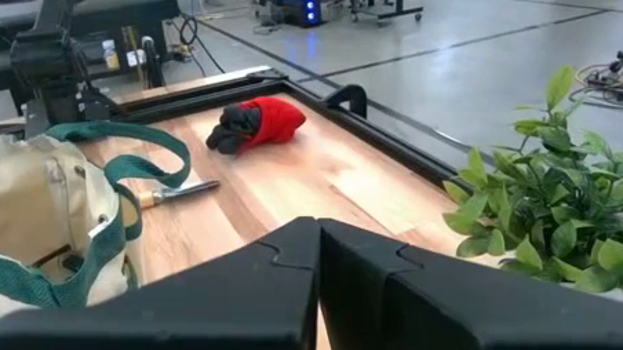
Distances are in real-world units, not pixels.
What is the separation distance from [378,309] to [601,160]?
0.26 metres

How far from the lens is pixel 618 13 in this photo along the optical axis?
4.60m

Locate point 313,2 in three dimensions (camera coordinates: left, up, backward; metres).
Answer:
(-0.012, 1.743, -4.490)

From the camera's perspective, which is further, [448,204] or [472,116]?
[472,116]

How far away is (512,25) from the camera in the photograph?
4.46 meters

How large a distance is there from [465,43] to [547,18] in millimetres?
1226

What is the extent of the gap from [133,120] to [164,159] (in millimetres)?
137

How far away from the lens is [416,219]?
463mm

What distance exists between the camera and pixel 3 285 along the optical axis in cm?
21.1

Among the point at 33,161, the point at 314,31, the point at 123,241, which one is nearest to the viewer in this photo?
the point at 123,241

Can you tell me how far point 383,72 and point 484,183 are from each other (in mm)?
3331

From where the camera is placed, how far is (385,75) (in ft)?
11.26

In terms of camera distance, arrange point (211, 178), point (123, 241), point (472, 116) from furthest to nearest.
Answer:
point (472, 116) > point (211, 178) > point (123, 241)

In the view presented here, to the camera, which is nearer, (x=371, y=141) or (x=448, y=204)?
(x=448, y=204)

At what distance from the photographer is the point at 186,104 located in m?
0.75

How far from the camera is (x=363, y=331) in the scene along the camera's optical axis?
7.6 cm

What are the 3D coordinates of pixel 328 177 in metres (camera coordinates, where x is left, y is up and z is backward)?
(-0.019, -0.002, -0.542)

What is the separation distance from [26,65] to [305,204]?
43.4 cm

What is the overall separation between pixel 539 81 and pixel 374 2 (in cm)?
228.9

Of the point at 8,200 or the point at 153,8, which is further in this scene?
the point at 153,8

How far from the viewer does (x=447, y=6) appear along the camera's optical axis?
16.852ft

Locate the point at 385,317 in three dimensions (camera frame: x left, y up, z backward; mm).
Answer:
(-11, -21, -68)

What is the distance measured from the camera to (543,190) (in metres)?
0.29
